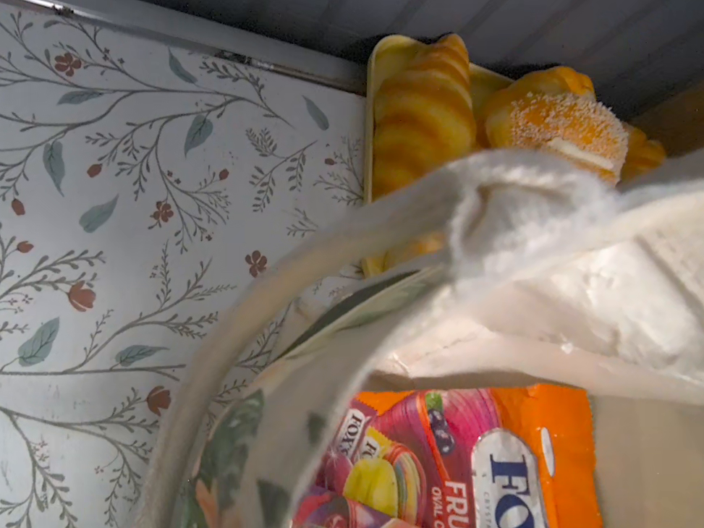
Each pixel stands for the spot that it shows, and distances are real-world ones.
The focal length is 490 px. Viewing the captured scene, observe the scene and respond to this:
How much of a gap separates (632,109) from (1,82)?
0.576 m

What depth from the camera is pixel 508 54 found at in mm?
483

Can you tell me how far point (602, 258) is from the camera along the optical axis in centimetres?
11.0

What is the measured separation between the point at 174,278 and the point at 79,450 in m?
0.111

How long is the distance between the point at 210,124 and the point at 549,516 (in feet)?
0.941

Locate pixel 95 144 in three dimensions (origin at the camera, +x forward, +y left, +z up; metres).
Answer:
(0.287, 0.163, 0.073)

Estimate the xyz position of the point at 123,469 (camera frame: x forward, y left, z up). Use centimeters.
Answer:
(24.5, 12.8, -10.8)

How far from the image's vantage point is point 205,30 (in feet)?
1.215

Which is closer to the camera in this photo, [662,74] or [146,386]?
[146,386]

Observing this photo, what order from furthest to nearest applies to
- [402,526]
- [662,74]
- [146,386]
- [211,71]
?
[662,74] → [211,71] → [146,386] → [402,526]

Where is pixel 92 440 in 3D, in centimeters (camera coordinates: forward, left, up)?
(24.0, 14.4, -9.2)

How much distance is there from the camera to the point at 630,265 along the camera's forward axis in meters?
0.117

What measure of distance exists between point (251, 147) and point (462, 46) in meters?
0.196

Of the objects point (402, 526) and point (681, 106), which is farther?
point (681, 106)

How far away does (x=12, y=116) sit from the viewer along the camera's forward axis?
26.3cm

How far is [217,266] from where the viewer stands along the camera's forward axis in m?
0.311

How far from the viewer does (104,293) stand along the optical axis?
0.265m

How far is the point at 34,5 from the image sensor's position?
11.62 inches

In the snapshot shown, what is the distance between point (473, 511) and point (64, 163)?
28.5cm

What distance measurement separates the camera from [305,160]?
1.221 ft

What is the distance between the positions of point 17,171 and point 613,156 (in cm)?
40.7

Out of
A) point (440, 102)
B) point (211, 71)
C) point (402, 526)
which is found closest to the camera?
point (402, 526)

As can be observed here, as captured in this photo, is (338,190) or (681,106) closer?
(338,190)
